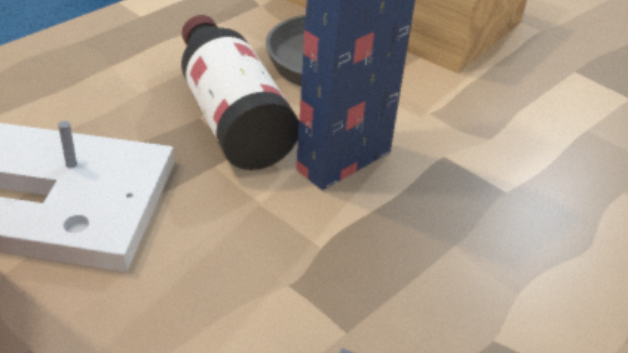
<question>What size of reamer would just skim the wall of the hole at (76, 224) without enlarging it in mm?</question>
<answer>16 millimetres</answer>
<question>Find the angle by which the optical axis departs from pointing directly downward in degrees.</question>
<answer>49 deg</answer>
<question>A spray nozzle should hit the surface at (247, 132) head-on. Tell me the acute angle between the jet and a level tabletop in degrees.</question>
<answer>0 deg</answer>
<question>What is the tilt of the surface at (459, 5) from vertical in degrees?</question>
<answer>1 deg</answer>
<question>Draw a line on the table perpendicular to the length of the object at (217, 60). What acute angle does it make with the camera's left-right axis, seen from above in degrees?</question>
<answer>27 deg</answer>
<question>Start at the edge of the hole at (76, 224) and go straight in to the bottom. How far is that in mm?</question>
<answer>7 millimetres</answer>
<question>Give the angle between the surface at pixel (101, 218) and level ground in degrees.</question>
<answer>0 deg</answer>
